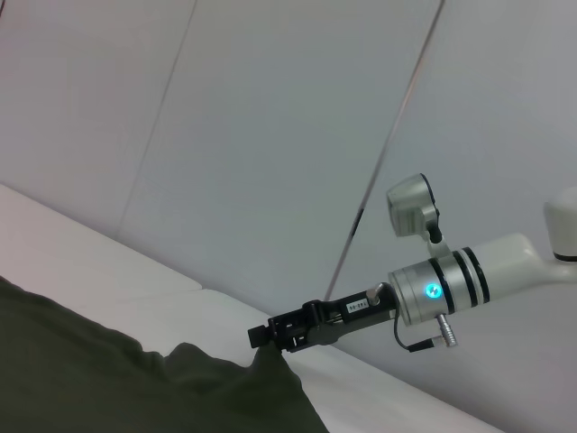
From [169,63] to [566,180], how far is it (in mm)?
625

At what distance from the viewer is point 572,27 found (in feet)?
2.337

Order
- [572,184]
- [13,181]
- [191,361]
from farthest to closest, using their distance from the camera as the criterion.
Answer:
[13,181], [572,184], [191,361]

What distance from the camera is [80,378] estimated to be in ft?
1.433

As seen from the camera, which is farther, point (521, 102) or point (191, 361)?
point (521, 102)

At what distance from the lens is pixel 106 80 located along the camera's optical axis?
37.65 inches

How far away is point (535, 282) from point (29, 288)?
1.672 ft

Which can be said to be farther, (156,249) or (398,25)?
(156,249)

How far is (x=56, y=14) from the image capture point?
3.243 ft

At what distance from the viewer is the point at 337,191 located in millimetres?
812

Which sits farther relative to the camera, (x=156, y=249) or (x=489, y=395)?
(x=156, y=249)

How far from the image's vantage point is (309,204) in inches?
32.58

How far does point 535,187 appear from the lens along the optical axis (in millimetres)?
720

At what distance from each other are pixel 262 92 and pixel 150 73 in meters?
0.210

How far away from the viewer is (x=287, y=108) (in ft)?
2.766

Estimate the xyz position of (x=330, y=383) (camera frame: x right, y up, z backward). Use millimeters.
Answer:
(56, -190, -640)

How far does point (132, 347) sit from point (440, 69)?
1.793ft

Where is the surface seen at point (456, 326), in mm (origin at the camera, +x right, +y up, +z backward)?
(236, -143, -748)

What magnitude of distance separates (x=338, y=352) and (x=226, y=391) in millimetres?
308

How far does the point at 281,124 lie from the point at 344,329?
15.66 inches

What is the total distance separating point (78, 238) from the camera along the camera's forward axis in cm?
86.3

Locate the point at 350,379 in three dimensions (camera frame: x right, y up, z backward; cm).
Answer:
(8.4, -19.7, -68.2)

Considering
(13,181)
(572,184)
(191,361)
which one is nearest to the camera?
(191,361)
